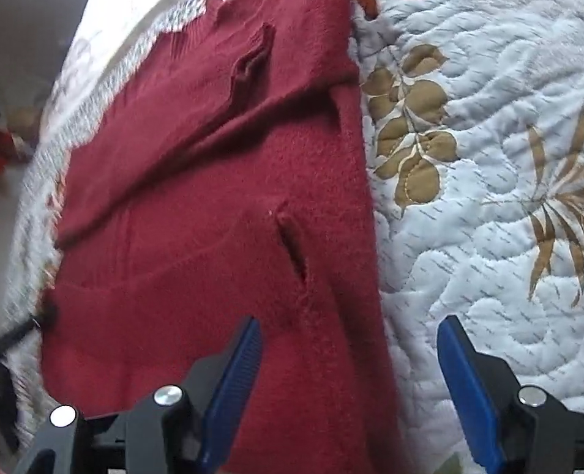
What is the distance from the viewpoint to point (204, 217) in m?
0.271

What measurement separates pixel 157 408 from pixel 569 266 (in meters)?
0.145

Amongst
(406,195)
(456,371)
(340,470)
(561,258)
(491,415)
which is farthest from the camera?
(406,195)

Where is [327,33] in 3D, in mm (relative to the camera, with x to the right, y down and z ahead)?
(17, -118, 196)

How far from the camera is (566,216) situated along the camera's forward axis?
0.118 m

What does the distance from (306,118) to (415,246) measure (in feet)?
0.336

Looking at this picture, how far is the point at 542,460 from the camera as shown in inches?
1.92

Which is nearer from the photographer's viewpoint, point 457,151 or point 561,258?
point 561,258

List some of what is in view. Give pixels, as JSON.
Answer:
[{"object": "small slit-like pucker", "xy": [291, 252]}]

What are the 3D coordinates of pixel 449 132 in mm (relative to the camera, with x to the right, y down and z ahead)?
(73, -50, 163)

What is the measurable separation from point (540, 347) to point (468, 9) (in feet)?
0.572

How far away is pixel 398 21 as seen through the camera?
19.0 cm

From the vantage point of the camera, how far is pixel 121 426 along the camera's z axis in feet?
0.245

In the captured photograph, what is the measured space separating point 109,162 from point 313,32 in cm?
29.5

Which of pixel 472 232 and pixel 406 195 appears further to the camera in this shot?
pixel 406 195

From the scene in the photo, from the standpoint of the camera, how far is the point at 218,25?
14.43 inches

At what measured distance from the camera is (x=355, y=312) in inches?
6.42

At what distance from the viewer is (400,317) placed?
0.522 feet
